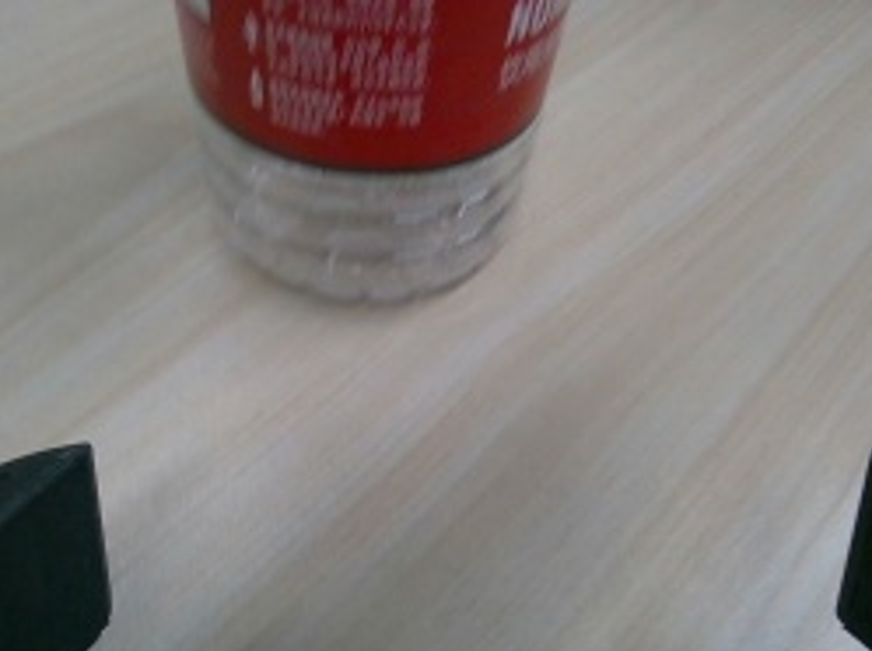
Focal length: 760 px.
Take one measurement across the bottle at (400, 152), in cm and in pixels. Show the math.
True span ≈ 5.6 cm
Edge pixels: (208, 152), (530, 152)
Apparent span = 530 − 208 = 322 px
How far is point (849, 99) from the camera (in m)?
0.194
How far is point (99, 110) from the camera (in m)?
0.182
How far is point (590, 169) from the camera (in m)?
0.176
